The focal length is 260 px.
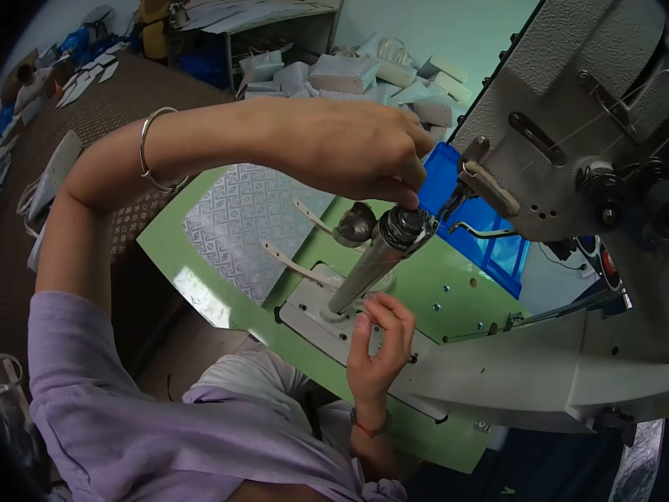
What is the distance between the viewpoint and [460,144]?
108mm

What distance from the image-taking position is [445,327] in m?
0.66

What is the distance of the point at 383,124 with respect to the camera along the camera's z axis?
0.464 feet

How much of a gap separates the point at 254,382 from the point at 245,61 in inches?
87.79

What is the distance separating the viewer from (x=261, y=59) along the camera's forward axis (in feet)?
5.34

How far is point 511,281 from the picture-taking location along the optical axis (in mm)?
736

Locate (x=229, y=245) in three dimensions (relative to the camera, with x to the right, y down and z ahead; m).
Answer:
(-0.234, -0.013, 0.541)

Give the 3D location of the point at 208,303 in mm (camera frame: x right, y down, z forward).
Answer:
(-315, 128, 577)

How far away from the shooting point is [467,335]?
0.65 metres

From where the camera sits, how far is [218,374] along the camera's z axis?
0.49 meters

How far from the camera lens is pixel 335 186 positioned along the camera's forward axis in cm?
16.5

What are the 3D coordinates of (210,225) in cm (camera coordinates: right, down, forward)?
(-28.0, -5.7, 53.2)

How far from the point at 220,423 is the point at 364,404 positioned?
175 mm

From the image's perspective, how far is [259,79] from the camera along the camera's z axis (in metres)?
1.62

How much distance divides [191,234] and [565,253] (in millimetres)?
639

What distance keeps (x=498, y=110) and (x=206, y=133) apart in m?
0.15

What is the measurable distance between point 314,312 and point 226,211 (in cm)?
30.9
